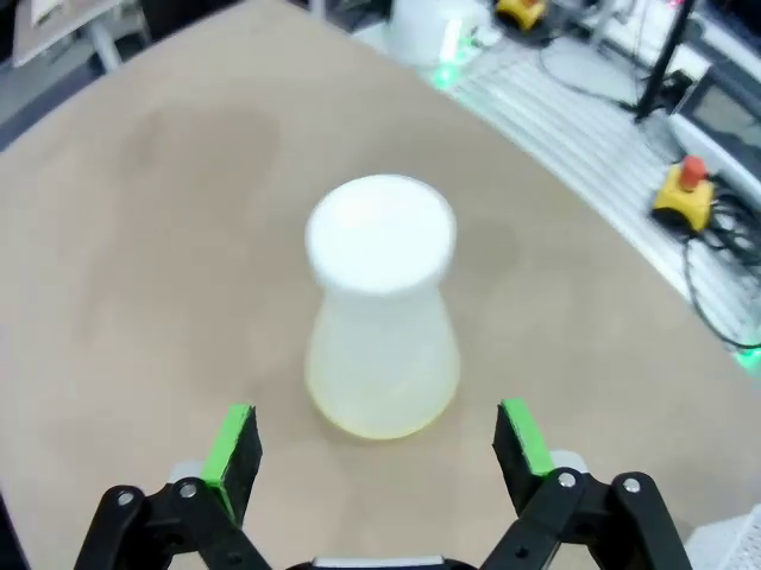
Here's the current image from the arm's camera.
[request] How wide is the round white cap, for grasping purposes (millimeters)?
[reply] 52
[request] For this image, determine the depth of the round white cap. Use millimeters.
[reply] 148
